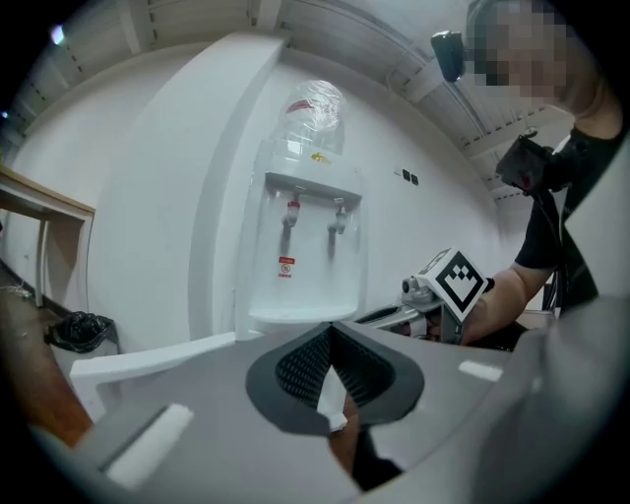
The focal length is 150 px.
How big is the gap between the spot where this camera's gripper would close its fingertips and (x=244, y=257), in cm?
21.7

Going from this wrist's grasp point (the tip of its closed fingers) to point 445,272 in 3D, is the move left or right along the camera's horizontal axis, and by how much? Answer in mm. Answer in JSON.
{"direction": "right", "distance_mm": 134}

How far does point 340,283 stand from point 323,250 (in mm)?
92

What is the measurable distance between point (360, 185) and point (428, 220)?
133.8 cm

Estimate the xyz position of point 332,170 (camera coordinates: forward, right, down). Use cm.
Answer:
(34.1, 3.5, -20.1)

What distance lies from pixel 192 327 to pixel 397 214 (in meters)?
1.38

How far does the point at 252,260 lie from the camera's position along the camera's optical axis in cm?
26.9

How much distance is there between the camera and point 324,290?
1.138 feet

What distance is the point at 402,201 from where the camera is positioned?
1127 millimetres

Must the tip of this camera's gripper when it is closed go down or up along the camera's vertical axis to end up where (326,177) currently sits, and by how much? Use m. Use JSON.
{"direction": "up", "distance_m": 0.231}

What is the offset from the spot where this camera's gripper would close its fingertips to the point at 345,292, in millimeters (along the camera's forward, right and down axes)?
(252, 60, 51)

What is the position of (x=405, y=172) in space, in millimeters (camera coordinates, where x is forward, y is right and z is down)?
(1199, 831, -755)

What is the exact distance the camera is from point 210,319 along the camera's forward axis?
517mm

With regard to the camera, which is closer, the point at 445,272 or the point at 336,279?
the point at 445,272

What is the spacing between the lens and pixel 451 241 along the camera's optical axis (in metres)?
1.41

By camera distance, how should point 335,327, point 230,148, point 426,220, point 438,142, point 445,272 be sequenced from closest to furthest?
point 335,327 → point 445,272 → point 230,148 → point 426,220 → point 438,142

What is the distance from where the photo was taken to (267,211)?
309 millimetres

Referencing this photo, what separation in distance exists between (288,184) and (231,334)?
0.35 m

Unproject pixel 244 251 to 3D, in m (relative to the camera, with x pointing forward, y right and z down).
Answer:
(0.264, -0.139, 0.000)

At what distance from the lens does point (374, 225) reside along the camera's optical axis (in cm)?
97.9

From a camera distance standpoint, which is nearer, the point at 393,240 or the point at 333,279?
the point at 333,279

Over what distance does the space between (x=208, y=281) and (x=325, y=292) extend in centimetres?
49.9

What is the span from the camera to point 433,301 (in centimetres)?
14.4

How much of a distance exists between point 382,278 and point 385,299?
0.16 metres

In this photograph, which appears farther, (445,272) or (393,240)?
(393,240)

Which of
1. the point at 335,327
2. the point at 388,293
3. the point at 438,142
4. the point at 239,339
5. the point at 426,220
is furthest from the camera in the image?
the point at 438,142

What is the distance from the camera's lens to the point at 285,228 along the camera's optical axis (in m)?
0.33
